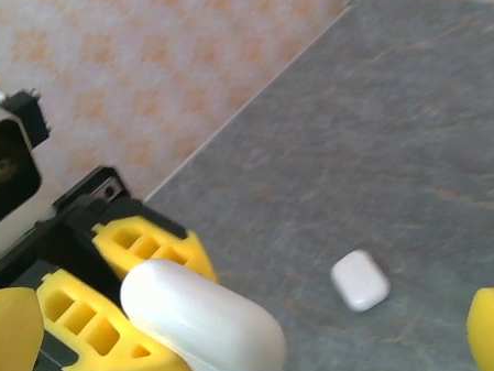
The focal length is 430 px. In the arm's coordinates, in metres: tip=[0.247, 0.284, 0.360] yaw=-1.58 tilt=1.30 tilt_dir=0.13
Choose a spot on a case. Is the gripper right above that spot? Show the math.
Case: pixel (205, 326)
Where the gripper would land: below the image
Error right in the image: about -0.033 m
Error up in the image: about 0.015 m
Image right, in the arm's axes = (cos(yaw), sin(yaw)) = (cos(-1.58), sin(-1.58)) = (-0.009, -1.000)
Image up, in the arm's axes = (-sin(yaw), cos(yaw)) = (1.000, -0.009)
Move = error right * image right + error up * image up = -0.033 * (-0.009, -1.000) + 0.015 * (1.000, -0.009) = (0.015, 0.033) m
Goal = tip + move = (0.247, 0.284) + (0.015, 0.033) = (0.262, 0.317) m
Length of the move = sqrt(0.015^2 + 0.033^2) = 0.036 m
Lined up (within 0.02 m)? 0.036 >= 0.02, so no
